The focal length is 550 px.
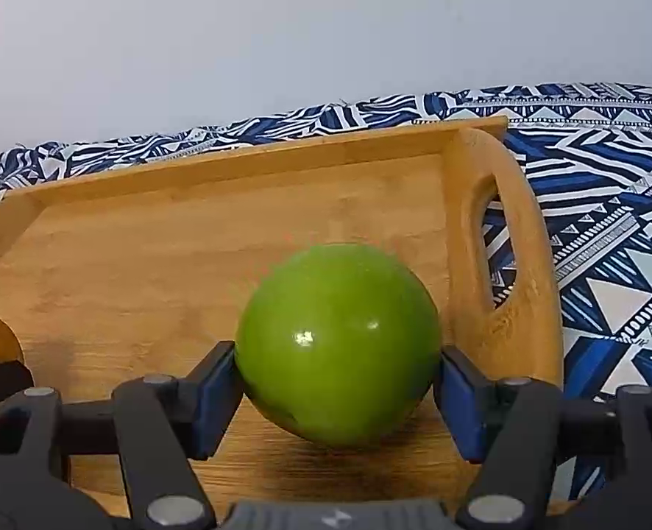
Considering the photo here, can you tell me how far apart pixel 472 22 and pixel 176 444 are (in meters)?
0.497

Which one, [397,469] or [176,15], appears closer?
[397,469]

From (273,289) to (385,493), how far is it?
0.075 m

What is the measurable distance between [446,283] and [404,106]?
26.7 centimetres

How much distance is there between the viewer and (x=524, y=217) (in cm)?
19.7

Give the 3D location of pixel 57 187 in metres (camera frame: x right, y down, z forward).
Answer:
(-0.205, -0.056, 0.379)

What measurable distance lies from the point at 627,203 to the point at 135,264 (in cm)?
27.4

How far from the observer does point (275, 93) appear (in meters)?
0.542

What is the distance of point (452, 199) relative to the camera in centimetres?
26.9

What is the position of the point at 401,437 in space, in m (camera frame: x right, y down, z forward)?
(0.024, 0.056, 0.171)

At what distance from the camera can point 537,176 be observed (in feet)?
0.999

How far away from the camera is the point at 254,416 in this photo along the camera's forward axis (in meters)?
0.191

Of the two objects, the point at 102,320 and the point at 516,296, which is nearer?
the point at 516,296

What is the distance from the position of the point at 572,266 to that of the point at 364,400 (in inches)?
6.27

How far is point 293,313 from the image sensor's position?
12.1 cm

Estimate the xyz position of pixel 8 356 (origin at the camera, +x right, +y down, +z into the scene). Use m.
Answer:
(-0.132, 0.040, 0.199)

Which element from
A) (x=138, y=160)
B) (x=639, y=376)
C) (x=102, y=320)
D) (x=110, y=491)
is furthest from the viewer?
(x=138, y=160)

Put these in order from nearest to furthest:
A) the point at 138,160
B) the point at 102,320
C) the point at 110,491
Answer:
the point at 110,491 → the point at 102,320 → the point at 138,160

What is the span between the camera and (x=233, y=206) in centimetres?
31.9

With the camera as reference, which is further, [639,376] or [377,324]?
[639,376]

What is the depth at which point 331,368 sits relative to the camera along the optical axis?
11.6 cm

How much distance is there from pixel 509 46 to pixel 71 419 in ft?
1.672

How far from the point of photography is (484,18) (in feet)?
1.532
